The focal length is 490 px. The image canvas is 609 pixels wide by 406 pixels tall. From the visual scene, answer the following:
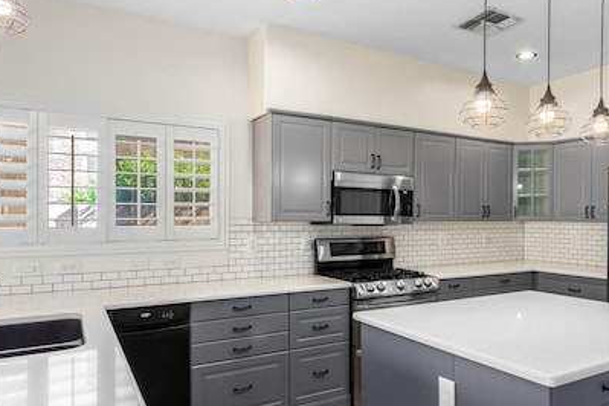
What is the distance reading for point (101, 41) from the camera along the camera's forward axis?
12.0 ft

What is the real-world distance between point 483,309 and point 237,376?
1743 mm

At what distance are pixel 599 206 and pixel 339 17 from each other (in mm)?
2907

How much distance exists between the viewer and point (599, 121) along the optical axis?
103 inches

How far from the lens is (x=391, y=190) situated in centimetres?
418

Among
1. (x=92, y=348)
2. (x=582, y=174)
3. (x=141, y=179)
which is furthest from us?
(x=582, y=174)

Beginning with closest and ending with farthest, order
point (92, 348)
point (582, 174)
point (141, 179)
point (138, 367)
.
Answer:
1. point (92, 348)
2. point (138, 367)
3. point (141, 179)
4. point (582, 174)

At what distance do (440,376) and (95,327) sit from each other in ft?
5.12

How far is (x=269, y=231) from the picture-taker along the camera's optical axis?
4120 millimetres

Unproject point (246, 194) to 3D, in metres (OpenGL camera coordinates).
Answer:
(-0.45, 0.06, -4.08)

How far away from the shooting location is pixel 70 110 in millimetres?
3552

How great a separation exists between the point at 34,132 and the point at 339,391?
2.73m

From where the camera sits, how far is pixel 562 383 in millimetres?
1399

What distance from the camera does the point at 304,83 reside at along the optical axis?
3.93 meters

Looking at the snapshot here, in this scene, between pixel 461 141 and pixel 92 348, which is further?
pixel 461 141

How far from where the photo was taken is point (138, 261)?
3690 millimetres

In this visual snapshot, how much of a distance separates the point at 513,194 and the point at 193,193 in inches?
128

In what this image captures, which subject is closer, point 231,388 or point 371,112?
point 231,388

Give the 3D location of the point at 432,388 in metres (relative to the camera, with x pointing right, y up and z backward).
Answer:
(0.52, -0.75, -1.91)

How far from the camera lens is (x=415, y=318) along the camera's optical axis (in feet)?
7.25

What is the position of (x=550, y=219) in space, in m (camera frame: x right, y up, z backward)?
(2.50, -0.16, -4.68)

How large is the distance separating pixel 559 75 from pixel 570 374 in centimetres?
425

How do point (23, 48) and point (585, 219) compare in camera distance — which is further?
point (585, 219)
